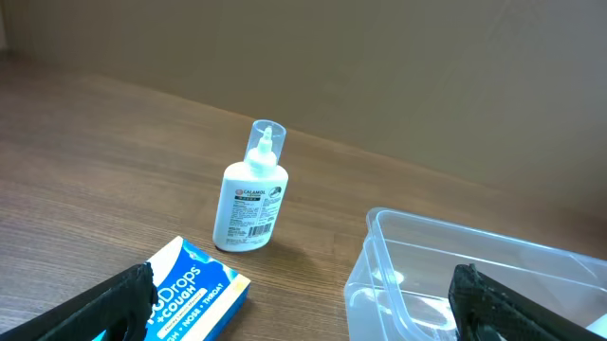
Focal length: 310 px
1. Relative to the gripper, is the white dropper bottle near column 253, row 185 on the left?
yes
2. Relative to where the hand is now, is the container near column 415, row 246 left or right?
right
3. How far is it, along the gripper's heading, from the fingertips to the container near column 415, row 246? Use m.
0.165 m
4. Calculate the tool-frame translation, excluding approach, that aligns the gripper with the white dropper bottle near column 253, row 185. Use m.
left 0.044 m and down 0.059 m
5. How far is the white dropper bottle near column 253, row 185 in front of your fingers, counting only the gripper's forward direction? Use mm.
167 mm
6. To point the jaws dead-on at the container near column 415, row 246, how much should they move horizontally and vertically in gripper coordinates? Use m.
right 0.108 m and down 0.125 m
